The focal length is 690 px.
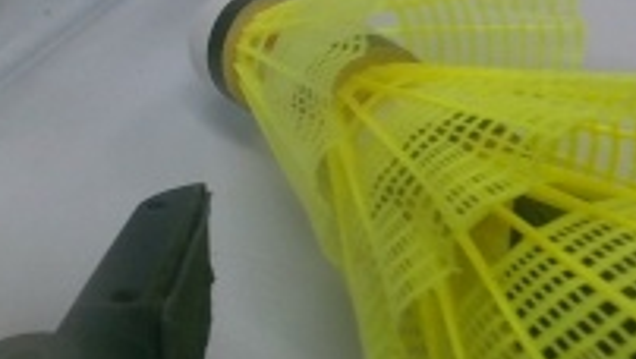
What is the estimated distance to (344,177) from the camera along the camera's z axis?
0.099 meters

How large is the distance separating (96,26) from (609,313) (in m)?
0.160

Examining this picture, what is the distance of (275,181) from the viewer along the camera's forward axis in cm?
14.8

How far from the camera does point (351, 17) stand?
0.126 meters

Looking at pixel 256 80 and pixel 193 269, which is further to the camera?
pixel 256 80

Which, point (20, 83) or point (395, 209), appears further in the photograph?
point (20, 83)

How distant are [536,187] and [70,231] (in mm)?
101

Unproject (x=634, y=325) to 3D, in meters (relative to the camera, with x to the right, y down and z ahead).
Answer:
(0.031, 0.015, 0.068)

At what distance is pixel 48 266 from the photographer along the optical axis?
0.141m

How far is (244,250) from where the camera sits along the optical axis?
0.451 feet

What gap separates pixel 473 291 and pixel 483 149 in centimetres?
1.9

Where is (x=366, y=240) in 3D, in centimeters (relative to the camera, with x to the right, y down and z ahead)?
(0.7, 0.8, 9.4)

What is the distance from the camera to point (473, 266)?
3.17 inches

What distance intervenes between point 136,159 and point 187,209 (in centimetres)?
6.7

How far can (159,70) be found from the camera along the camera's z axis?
0.573ft

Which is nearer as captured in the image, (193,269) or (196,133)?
(193,269)

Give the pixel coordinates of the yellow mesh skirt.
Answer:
[562,291]

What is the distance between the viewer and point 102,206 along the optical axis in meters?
0.149
